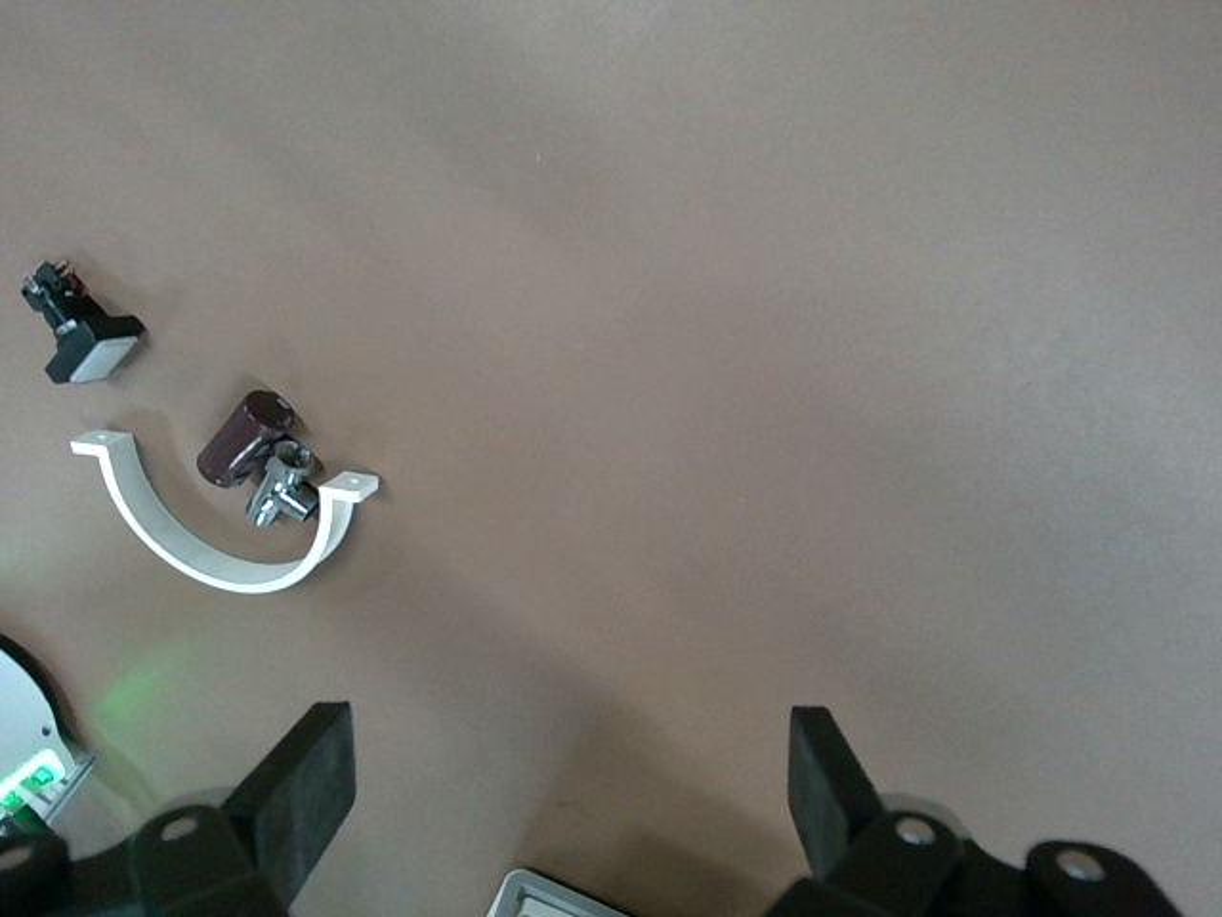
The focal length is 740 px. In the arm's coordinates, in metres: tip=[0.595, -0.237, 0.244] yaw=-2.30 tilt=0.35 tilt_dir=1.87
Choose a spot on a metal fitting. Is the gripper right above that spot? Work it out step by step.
Metal fitting: pixel (289, 490)
Going straight down, the gripper lands at: (683, 408)
Error right in the image ≈ -0.236 m
Error up in the image ≈ -0.058 m
Image right, in the arm's axes = (cos(yaw), sin(yaw)) = (cos(-2.30), sin(-2.30)) = (-0.666, -0.746)
Image up, in the arm's axes = (-sin(yaw), cos(yaw)) = (0.746, -0.666)
Move = error right × image right + error up × image up = -0.236 × (-0.666, -0.746) + (-0.058) × (0.746, -0.666) = (0.114, 0.215) m
Target = tip + move = (0.595, -0.237) + (0.114, 0.215) = (0.709, -0.022) m
Distance to move = √(0.114² + 0.215²) = 0.243 m
Lined up (within 0.02 m)? 0.243 ≥ 0.02, so no
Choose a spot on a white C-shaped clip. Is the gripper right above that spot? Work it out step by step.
White C-shaped clip: pixel (216, 545)
Going straight down, the gripper lands at: (683, 408)
Error right in the image ≈ -0.313 m
Error up in the image ≈ -0.111 m
Image right, in the arm's axes = (cos(yaw), sin(yaw)) = (cos(-2.30), sin(-2.30)) = (-0.666, -0.746)
Image up, in the arm's axes = (-sin(yaw), cos(yaw)) = (0.746, -0.666)
Move = error right × image right + error up × image up = -0.313 × (-0.666, -0.746) + (-0.111) × (0.746, -0.666) = (0.126, 0.307) m
Target = tip + move = (0.595, -0.237) + (0.126, 0.307) = (0.721, 0.070) m
Distance to move = √(0.126² + 0.307²) = 0.332 m
Lined up (within 0.02 m)? 0.332 ≥ 0.02, so no
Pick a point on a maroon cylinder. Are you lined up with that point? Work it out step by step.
Maroon cylinder: pixel (241, 436)
Going straight down, the gripper lands at: (683, 408)
Error right in the image ≈ -0.253 m
Error up in the image ≈ -0.020 m
Image right, in the arm's axes = (cos(yaw), sin(yaw)) = (cos(-2.30), sin(-2.30)) = (-0.666, -0.746)
Image up, in the arm's axes = (-sin(yaw), cos(yaw)) = (0.746, -0.666)
Move = error right × image right + error up × image up = -0.253 × (-0.666, -0.746) + (-0.020) × (0.746, -0.666) = (0.154, 0.202) m
Target = tip + move = (0.595, -0.237) + (0.154, 0.202) = (0.749, -0.035) m
Distance to move = √(0.154² + 0.202²) = 0.254 m
Lined up (within 0.02 m)? 0.254 ≥ 0.02, so no
